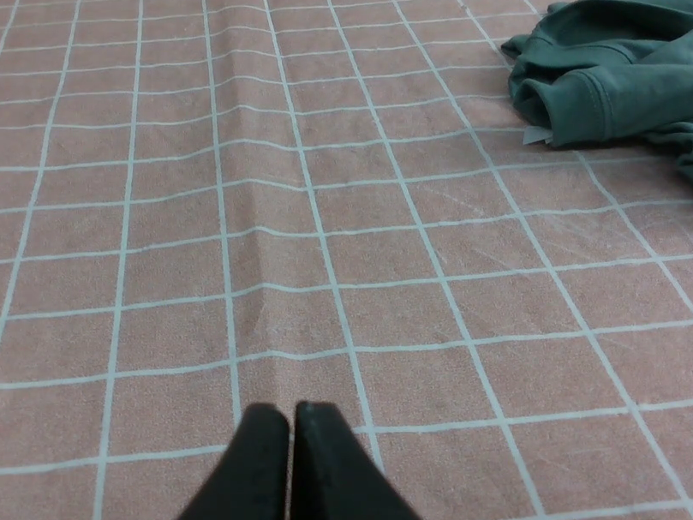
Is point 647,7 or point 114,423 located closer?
point 114,423

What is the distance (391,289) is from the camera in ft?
1.116

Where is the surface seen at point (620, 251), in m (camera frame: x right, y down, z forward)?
(0.124, -0.004, 0.365)

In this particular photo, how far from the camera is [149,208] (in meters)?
0.383

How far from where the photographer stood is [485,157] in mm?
423

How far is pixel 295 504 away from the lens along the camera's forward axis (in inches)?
4.10

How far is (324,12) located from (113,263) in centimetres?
30.6

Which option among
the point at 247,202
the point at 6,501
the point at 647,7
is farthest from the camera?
the point at 647,7

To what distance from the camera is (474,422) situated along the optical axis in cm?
28.5

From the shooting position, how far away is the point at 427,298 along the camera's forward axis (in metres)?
0.336

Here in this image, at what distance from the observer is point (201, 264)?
1.145 ft

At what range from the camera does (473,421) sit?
0.937ft

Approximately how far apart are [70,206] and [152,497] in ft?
0.598

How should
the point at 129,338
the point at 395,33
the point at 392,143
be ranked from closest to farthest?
1. the point at 129,338
2. the point at 392,143
3. the point at 395,33

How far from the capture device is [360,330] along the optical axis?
1.048 feet

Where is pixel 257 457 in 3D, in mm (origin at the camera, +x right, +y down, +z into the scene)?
(-11, 24, 95)

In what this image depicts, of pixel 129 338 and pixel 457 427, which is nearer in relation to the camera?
pixel 457 427

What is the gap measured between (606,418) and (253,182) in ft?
0.661

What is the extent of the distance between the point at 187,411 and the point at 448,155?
0.215 meters

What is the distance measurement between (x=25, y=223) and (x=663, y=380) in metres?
0.292

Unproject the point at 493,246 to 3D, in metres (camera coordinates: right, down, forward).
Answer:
(0.068, -0.006, 0.366)

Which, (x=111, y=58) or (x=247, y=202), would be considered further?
(x=111, y=58)

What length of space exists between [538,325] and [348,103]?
0.669 ft
